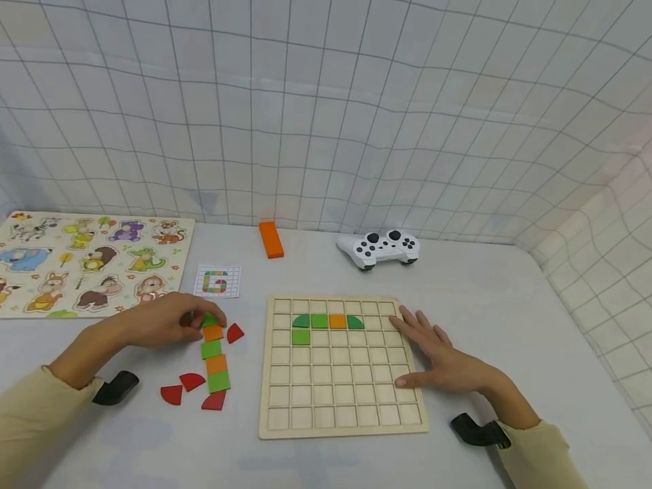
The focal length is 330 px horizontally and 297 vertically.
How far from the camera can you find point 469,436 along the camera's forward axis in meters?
0.406

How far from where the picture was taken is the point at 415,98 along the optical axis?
1.513ft

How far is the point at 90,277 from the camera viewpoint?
1.635 feet

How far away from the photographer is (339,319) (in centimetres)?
51.9

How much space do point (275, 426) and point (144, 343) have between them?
0.633ft

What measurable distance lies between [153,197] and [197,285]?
0.646 ft

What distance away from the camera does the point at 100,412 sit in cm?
37.9

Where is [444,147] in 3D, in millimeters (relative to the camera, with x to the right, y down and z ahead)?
(194, -177, 530)

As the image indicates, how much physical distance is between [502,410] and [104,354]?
462 mm

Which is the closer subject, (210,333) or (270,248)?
(210,333)

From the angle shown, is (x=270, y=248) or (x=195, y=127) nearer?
(x=195, y=127)

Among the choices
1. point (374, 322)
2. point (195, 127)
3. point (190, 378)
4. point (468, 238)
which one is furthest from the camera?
point (468, 238)

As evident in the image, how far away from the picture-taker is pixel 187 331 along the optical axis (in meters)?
0.428

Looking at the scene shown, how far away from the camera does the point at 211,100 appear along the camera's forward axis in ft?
1.455

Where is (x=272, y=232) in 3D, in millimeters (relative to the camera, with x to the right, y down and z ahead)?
(-101, -24, 613)

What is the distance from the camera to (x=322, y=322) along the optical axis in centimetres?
50.9

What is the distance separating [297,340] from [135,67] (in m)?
0.450

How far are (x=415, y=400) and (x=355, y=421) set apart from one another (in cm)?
9.1

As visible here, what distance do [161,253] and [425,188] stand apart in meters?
0.483

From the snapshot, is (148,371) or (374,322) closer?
(148,371)

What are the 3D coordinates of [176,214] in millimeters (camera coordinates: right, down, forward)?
(-278, -61, 607)

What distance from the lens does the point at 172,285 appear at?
20.20 inches

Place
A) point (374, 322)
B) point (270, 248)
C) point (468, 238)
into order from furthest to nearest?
point (468, 238)
point (270, 248)
point (374, 322)
